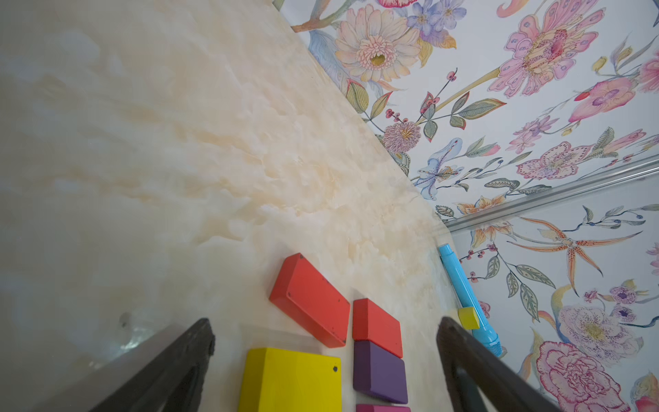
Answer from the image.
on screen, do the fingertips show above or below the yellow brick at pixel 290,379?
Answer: above
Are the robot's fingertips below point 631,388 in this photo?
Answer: no
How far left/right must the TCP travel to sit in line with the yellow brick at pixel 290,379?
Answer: 1.8 centimetres left
